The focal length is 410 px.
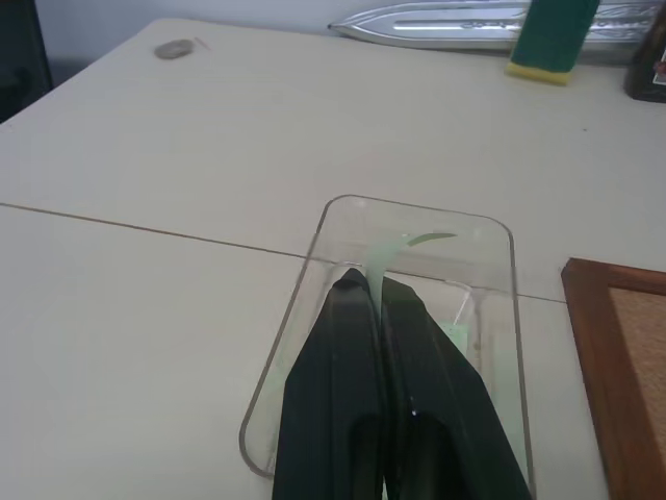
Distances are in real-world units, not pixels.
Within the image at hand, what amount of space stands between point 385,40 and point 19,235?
17.93 inches

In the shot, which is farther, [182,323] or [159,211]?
[159,211]

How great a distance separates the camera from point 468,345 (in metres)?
0.232

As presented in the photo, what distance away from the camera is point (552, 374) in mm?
218

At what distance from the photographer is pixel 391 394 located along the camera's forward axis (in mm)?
64

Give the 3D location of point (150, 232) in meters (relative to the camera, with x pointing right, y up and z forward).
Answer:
(-0.131, 0.017, 0.291)

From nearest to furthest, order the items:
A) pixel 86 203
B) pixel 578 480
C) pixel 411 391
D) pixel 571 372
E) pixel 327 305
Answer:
pixel 411 391, pixel 327 305, pixel 578 480, pixel 571 372, pixel 86 203

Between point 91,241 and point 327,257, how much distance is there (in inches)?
6.63

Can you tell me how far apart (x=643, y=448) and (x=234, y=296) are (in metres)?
0.221

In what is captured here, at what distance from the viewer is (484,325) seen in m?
0.240

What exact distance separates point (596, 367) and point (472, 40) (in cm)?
42.6

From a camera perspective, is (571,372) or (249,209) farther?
(249,209)

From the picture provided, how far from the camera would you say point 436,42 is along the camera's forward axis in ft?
1.650

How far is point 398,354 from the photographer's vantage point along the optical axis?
0.220 feet

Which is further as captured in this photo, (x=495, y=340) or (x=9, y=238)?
(x=9, y=238)

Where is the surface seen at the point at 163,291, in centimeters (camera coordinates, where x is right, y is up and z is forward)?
(-10.7, -2.2, 25.7)

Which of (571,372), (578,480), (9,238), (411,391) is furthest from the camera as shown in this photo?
(9,238)

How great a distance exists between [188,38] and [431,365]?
0.618 meters

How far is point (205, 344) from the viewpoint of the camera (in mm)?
229

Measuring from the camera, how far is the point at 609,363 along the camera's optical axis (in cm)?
21.4

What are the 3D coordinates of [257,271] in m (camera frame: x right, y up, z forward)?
(-0.049, -0.010, 0.266)

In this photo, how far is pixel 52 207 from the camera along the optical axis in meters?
0.310

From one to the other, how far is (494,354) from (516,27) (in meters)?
0.426
